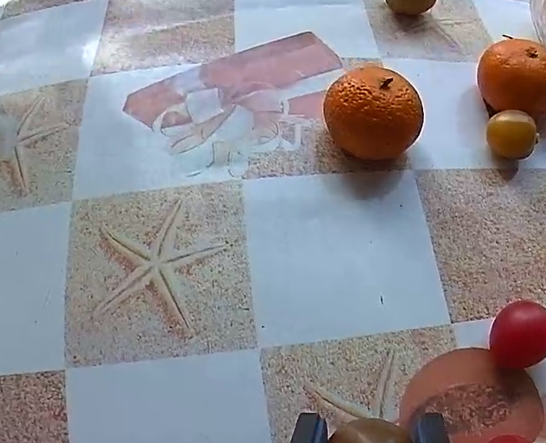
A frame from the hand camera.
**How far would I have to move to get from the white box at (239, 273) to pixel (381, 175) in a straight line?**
I can't tell, because I don't see any white box.

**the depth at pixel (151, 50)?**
Approximately 219 millimetres

